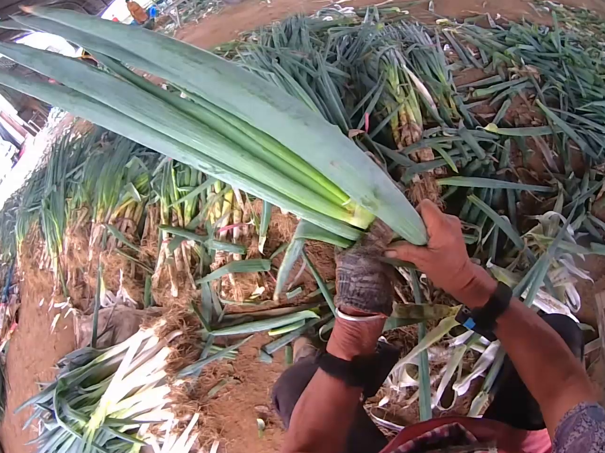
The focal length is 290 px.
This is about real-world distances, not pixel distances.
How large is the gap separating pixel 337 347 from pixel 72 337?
172.8cm

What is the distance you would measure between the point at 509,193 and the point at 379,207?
784mm

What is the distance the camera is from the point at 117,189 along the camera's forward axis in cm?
124.6

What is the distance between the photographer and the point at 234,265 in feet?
2.748

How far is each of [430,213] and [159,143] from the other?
0.932 ft

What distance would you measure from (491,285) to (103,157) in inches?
70.51

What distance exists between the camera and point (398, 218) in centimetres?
28.1

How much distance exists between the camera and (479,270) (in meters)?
0.293

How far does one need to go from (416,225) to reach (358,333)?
128 millimetres

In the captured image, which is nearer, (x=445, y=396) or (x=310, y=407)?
(x=310, y=407)

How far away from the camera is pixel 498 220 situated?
69.4 cm

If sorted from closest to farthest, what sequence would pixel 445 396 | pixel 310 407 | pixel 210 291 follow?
pixel 310 407 → pixel 445 396 → pixel 210 291

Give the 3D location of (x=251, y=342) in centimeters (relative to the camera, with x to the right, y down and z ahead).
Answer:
(-15.3, 35.7, 83.1)

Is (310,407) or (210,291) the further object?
(210,291)

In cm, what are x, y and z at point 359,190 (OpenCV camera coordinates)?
(5.3, -3.3, 26.3)

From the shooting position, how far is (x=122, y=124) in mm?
225

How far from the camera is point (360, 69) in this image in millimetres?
1094

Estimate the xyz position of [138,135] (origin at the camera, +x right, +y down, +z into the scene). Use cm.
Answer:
(-15.3, -9.0, 23.5)

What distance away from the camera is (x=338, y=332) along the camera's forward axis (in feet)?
0.981

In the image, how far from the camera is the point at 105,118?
0.719 feet

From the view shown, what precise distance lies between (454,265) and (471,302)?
2.19 inches

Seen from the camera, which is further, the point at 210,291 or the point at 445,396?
the point at 210,291

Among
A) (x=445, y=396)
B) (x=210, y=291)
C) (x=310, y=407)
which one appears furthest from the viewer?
(x=210, y=291)
